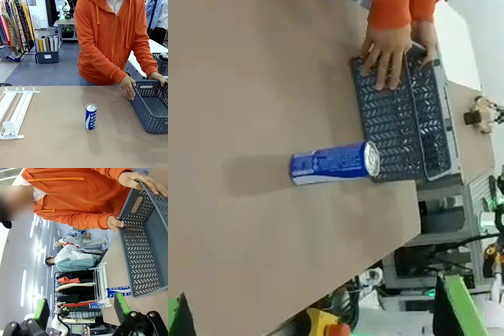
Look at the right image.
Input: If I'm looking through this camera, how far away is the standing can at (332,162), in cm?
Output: 65.8cm
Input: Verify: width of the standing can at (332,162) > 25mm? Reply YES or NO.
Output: YES
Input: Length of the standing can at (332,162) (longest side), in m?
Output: 0.145m
